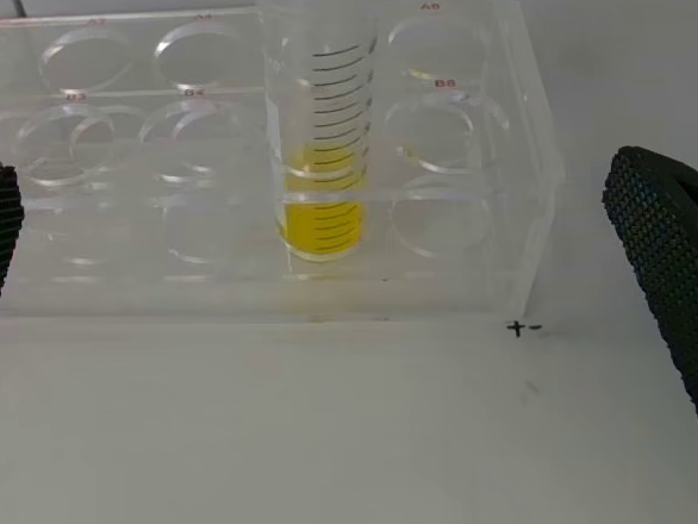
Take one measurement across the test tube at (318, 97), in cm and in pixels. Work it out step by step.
True span ≈ 2.7 cm
Opposite edges: (266, 97), (371, 97)
Apparent span = 371 - 266 = 105 px
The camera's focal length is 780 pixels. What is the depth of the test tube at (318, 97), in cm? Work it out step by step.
Depth = focal length · true span / apparent span = 780 · 2.7 / 105 = 20.1 cm
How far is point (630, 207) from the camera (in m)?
0.119
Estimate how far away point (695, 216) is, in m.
0.103
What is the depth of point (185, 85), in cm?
28.1
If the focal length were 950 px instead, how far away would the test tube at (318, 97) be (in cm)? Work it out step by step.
Depth = focal length · true span / apparent span = 950 · 2.7 / 105 = 24.4 cm
